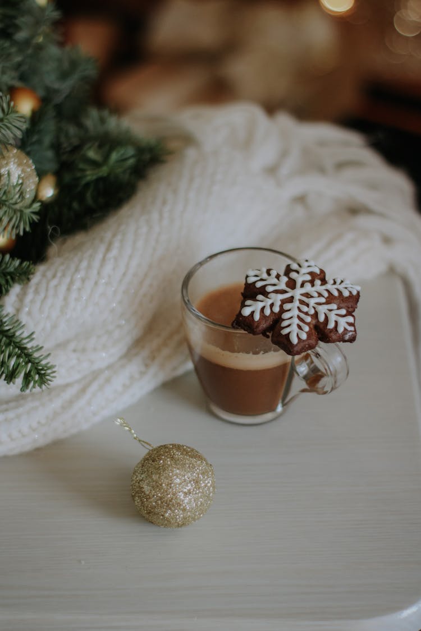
> I'd like to know the width of the sparkly ornament at pixel column 171, row 484.
Probably around 5.2 cm.
> I'd like to know the width of the snowflake cookie at pixel column 298, row 307.
Probably around 6.9 cm.
> how long is the thing, the sparkly ornament at pixel column 171, row 484
7.8 cm or so.
